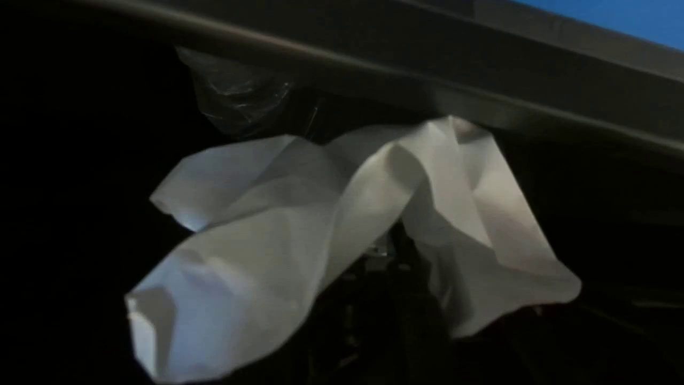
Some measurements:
[request] What's the z-distance of the point at (x=599, y=144) from the camera (centimeters)?
[reply] 10.8 centimetres.
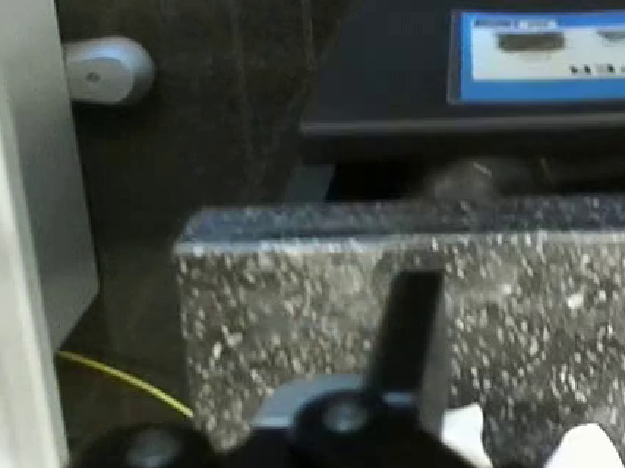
[request] What's the z-distance of the point at (x=546, y=337) from the camera (centimeters)?
[reply] 35.5 centimetres.
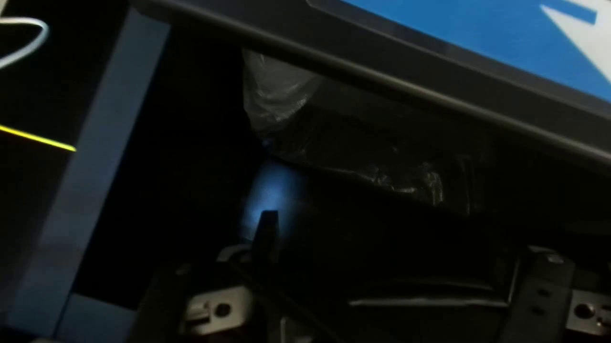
[request] What's the z-distance of the cupboard door at (x=410, y=62) from the camera (centimeters)?
[reply] 15.1 centimetres.
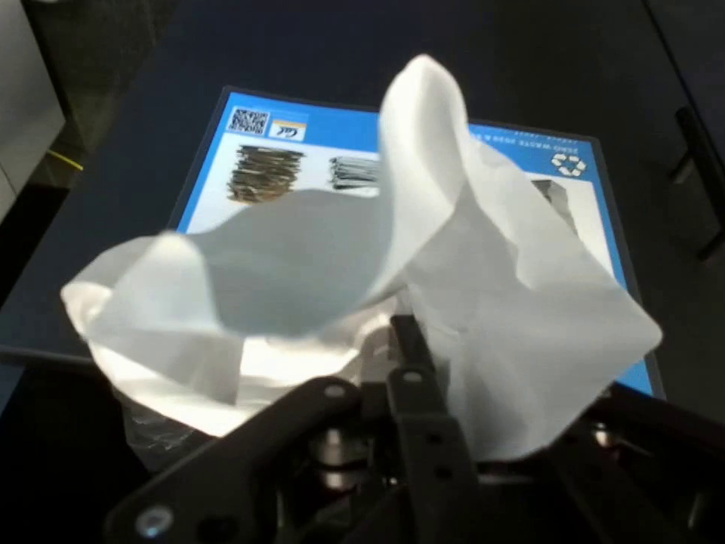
[request] What's the z-distance of the point at (x=228, y=49) from the camera (centimeters)?
[reply] 46.6 centimetres.
